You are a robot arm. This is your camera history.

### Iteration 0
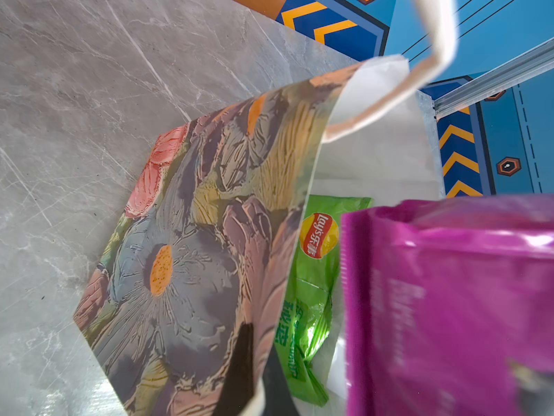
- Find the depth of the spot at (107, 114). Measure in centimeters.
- About 29.7 cm from the camera.
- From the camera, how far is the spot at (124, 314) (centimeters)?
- About 16.3 cm.
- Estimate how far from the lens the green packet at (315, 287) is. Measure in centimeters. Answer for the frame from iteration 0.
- That's 20.1 cm.
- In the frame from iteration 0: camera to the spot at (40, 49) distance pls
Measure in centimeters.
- Its depth is about 26.7 cm.

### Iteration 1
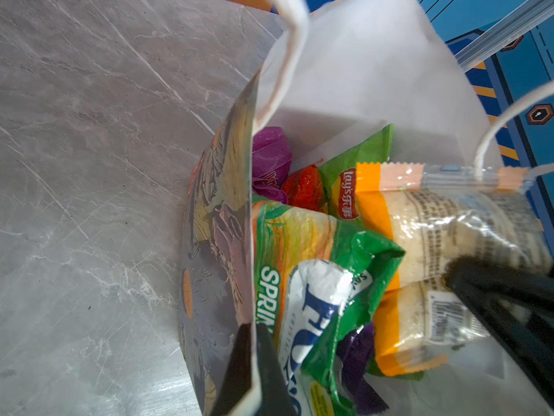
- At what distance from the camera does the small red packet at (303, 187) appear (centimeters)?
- It's roughly 21.7 cm from the lens.
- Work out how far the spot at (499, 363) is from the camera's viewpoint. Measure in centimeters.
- Roughly 13.7 cm.
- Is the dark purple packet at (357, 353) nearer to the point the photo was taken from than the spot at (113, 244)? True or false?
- true
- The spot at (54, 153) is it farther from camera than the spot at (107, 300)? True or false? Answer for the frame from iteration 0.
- true
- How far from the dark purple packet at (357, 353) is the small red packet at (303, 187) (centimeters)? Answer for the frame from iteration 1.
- 12.3 cm or so.
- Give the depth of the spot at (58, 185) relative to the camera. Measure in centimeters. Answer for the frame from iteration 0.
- Approximately 26.0 cm.
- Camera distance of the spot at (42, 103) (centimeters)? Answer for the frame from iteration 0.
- About 26.2 cm.
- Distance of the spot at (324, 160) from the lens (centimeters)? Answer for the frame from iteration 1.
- Estimated at 23.5 cm.
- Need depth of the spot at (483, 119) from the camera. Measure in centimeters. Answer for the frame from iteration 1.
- Estimated at 14.3 cm.
